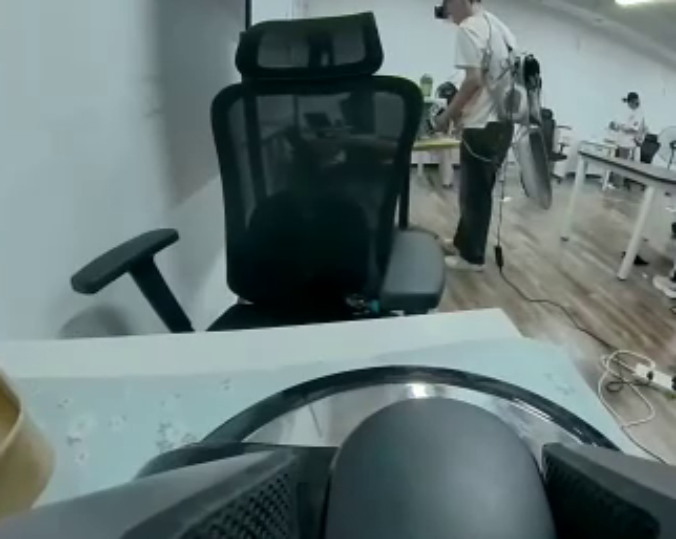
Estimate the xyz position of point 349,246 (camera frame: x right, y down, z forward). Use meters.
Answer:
(0.027, -0.056, 0.772)

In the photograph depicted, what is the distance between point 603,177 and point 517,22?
2716 mm

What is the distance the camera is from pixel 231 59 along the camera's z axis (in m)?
1.583

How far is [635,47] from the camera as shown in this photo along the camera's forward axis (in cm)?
319.0

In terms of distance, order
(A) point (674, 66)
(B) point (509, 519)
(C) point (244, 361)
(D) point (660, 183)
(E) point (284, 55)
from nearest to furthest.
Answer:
1. (B) point (509, 519)
2. (C) point (244, 361)
3. (E) point (284, 55)
4. (D) point (660, 183)
5. (A) point (674, 66)

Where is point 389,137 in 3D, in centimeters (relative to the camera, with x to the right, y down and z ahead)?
(10.7, -30.0, 68.6)

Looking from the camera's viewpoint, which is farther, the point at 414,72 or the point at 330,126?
the point at 414,72

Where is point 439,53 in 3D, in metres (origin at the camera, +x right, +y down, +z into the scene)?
(1.223, -2.954, 3.716)

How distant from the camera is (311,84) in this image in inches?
27.84

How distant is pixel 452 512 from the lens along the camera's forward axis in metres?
0.057

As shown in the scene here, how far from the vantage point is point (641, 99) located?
3485 millimetres

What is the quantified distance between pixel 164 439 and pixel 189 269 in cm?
104.2

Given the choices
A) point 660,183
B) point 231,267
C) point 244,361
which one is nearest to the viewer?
point 244,361

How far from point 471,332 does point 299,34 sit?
2.587ft

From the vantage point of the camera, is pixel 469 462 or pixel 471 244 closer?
pixel 469 462

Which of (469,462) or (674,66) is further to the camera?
(674,66)

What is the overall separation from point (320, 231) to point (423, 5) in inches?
178.48

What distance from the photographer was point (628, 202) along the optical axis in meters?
3.335

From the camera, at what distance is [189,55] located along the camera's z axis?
1.087m

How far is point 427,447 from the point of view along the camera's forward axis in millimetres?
73

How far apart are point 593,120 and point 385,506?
6.001 metres

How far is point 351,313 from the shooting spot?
2.539ft

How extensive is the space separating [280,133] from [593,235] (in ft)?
9.609
